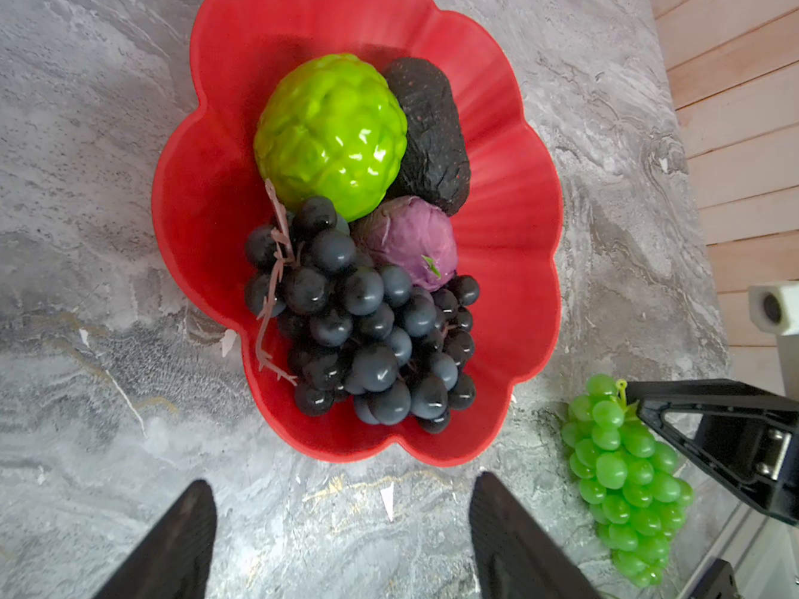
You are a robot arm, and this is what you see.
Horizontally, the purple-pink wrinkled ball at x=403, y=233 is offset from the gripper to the right.
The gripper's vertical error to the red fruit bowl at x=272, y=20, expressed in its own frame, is 10 centimeters up.
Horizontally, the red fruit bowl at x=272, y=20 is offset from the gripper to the left.
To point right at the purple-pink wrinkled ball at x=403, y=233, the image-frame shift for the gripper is up.
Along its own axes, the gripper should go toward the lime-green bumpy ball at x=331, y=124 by 0 centimeters left and 6 centimeters up.
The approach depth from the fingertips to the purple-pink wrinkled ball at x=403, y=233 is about 13 centimeters.
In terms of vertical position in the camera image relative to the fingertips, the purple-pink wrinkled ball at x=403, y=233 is further up.
